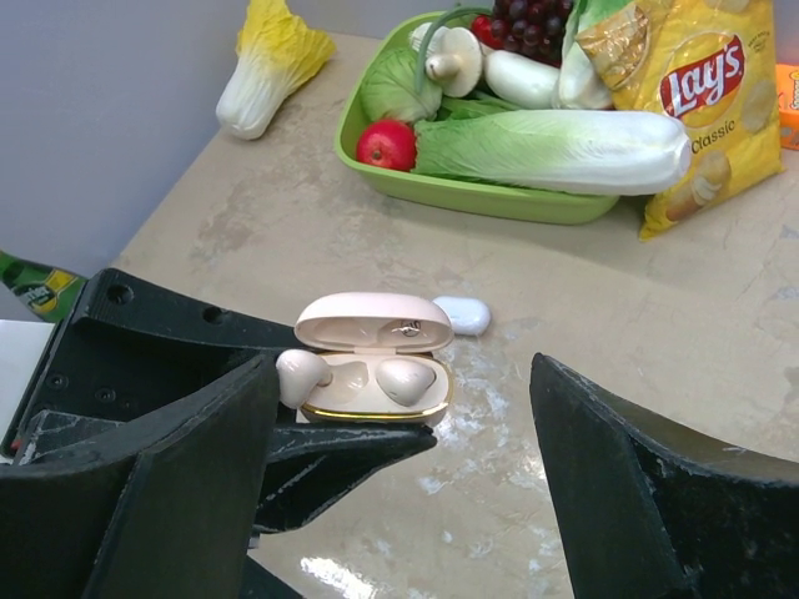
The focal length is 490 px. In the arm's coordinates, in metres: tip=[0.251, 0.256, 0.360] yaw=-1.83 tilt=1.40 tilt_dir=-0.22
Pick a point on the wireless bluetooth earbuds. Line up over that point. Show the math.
Wireless bluetooth earbuds: pixel (406, 379)
Where the gripper would land: (412, 377)
Gap right in the picture: about -0.002 m
Gap up in the picture: about -0.001 m
Picture right, in the arm's axes = (cos(yaw), sin(yaw)) = (cos(-1.83), sin(-1.83)) = (-0.256, -0.967)
Picture up, in the arm's axes = (-sin(yaw), cos(yaw)) = (0.967, -0.256)
Move = gap right * picture right + gap up * picture up = -0.002 * (-0.256, -0.967) + (-0.001) * (0.967, -0.256) = (0.000, 0.002) m
Goal = tip + move = (0.251, 0.256) + (0.000, 0.002) = (0.251, 0.258) m
Distance to move = sqrt(0.000^2 + 0.002^2) = 0.002 m
Lined up before moving (within 0.02 m)? 0.002 < 0.02, so yes
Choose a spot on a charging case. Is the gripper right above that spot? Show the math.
Charging case: pixel (375, 402)
Where the gripper would land: (412, 377)
Gap right in the picture: about -0.014 m
Gap up in the picture: about -0.006 m
Picture right, in the arm's axes = (cos(yaw), sin(yaw)) = (cos(-1.83), sin(-1.83)) = (-0.256, -0.967)
Picture up, in the arm's axes = (-sin(yaw), cos(yaw)) = (0.967, -0.256)
Move = gap right * picture right + gap up * picture up = -0.014 * (-0.256, -0.967) + (-0.006) * (0.967, -0.256) = (-0.002, 0.015) m
Goal = tip + move = (0.251, 0.256) + (-0.002, 0.015) = (0.249, 0.271) m
Distance to move = sqrt((-0.002)^2 + 0.015^2) = 0.015 m
Lined up (within 0.02 m)? 0.015 < 0.02, so yes
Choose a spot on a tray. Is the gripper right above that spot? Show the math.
Tray: pixel (501, 197)
Where the gripper would land: (412, 377)
Gap right in the picture: about 0.036 m
Gap up in the picture: about 0.297 m
Picture right, in the arm's axes = (cos(yaw), sin(yaw)) = (cos(-1.83), sin(-1.83)) = (-0.256, -0.967)
Picture up, in the arm's axes = (-sin(yaw), cos(yaw)) = (0.967, -0.256)
Move = gap right * picture right + gap up * picture up = 0.036 * (-0.256, -0.967) + 0.297 * (0.967, -0.256) = (0.278, -0.111) m
Goal = tip + move = (0.251, 0.256) + (0.278, -0.111) = (0.529, 0.145) m
Distance to move = sqrt(0.278^2 + (-0.111)^2) = 0.299 m
Lined up (within 0.02 m)? 0.299 >= 0.02, so no
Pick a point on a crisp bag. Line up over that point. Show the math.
Crisp bag: pixel (692, 100)
Where the gripper would land: (412, 377)
Gap right in the picture: about 0.218 m
Gap up in the picture: about 0.328 m
Picture right, in the arm's axes = (cos(yaw), sin(yaw)) = (cos(-1.83), sin(-1.83)) = (-0.256, -0.967)
Picture up, in the arm's axes = (-sin(yaw), cos(yaw)) = (0.967, -0.256)
Move = gap right * picture right + gap up * picture up = 0.218 * (-0.256, -0.967) + 0.328 * (0.967, -0.256) = (0.261, -0.295) m
Goal = tip + move = (0.251, 0.256) + (0.261, -0.295) = (0.512, -0.039) m
Distance to move = sqrt(0.261^2 + (-0.295)^2) = 0.394 m
Lined up before moving (within 0.02 m)? 0.394 >= 0.02, so no
